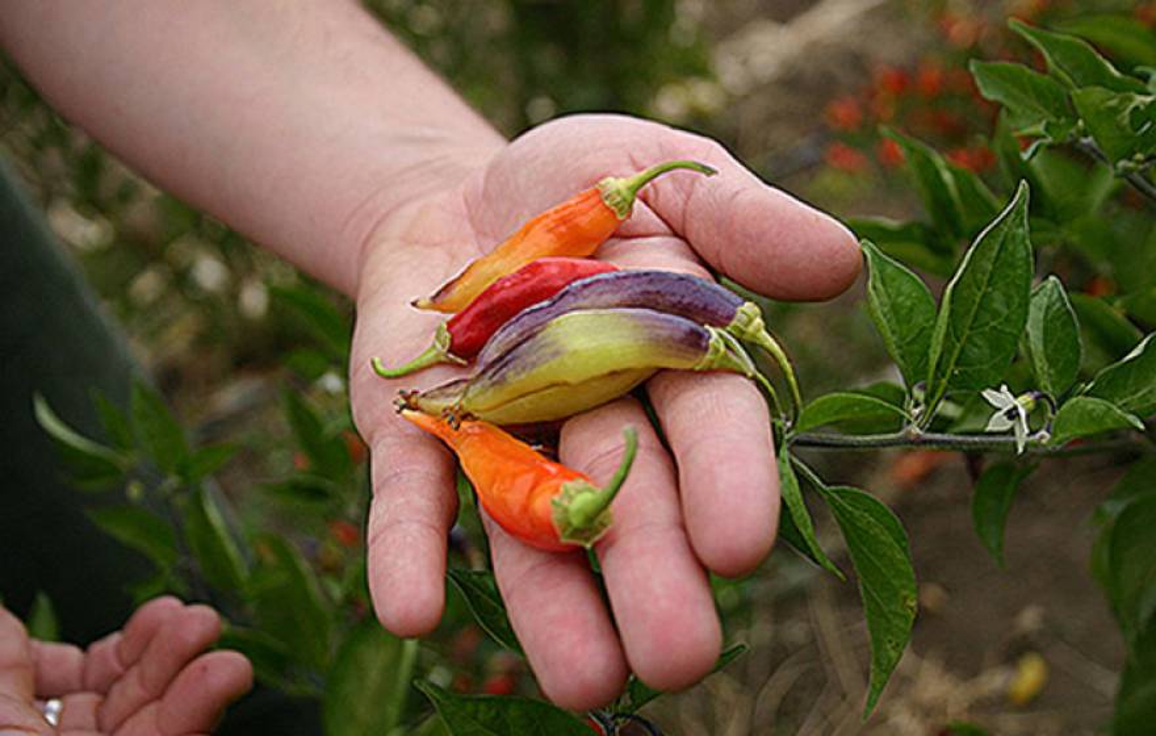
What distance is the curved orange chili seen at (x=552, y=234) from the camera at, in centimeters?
41.9

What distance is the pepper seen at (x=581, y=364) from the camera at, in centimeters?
37.5

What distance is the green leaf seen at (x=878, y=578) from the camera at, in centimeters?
35.6

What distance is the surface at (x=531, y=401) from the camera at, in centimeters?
38.5

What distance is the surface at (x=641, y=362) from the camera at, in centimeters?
37.6

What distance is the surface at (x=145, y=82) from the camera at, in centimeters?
53.0

